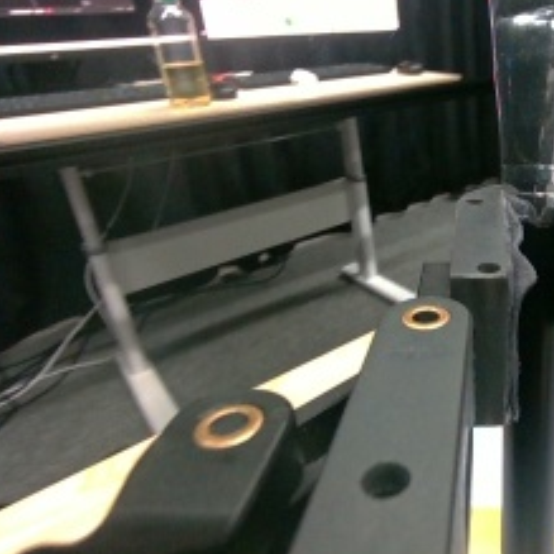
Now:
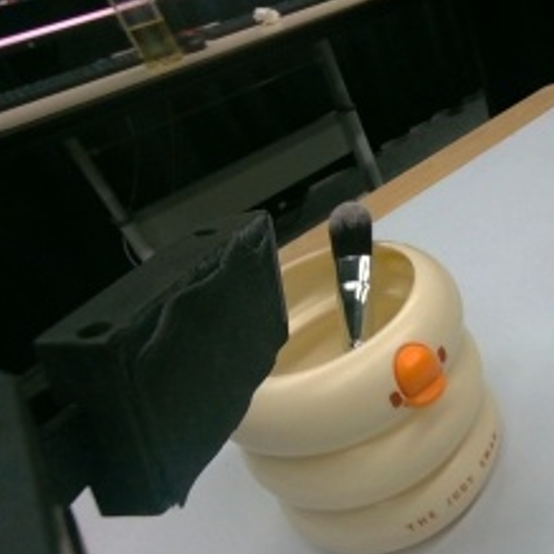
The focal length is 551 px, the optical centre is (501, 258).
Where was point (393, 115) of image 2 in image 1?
[396, 191]
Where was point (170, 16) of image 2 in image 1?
[207, 60]
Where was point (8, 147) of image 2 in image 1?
[2, 165]
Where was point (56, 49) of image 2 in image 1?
[79, 65]
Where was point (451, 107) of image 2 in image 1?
[453, 192]
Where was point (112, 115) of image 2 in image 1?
[124, 150]
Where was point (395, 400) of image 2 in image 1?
out of view
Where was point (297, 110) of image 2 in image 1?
[305, 170]
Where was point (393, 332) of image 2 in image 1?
out of view
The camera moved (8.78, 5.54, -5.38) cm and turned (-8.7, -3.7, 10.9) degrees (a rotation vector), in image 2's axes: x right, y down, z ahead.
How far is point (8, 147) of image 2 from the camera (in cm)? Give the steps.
Same point in image 1: (2, 165)
Lens distortion: too large to triangulate
Depth by eye: about 87.1 cm
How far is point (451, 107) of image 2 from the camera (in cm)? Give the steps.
Same point in image 1: (453, 192)
Lens distortion: small
Corrected for the turn = (453, 192) rotated by (8.7, 3.7, -10.9) degrees = (468, 113)
Disparity in x = 468 - 451 = 17 px
Pixels from centre = 468 - 501 = -33 px
Depth = (focal length * move right - pixels from centre * move ahead) / disparity = (551 * 8.78 - (-33) * (-5.38)) / 17 = (4837.78 - 177.54) / 17 = 4660.24 / 17 = 274.1 cm
